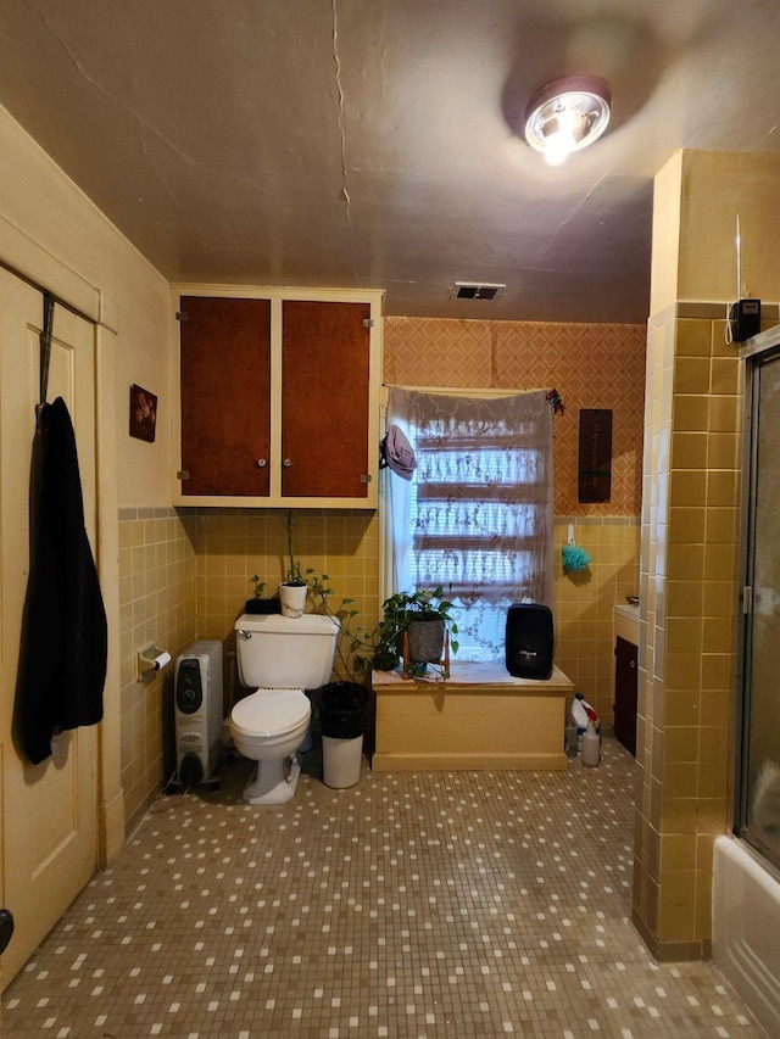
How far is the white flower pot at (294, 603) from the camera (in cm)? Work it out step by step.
Opposite edges: (293, 583), (293, 618)
True span ≈ 18.1 cm
Span in the image = 618 - 583 = 35 px
Focal length ≈ 480 px
Depth = focal length · true span / span in the image = 480 · 18.1 / 35 = 248.2 cm
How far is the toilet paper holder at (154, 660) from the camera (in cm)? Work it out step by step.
Opposite edges: (150, 644), (150, 680)
True span ≈ 15.1 cm
Span in the image = 680 - 644 = 36 px
Depth = focal length · true span / span in the image = 480 · 15.1 / 36 = 201.3 cm
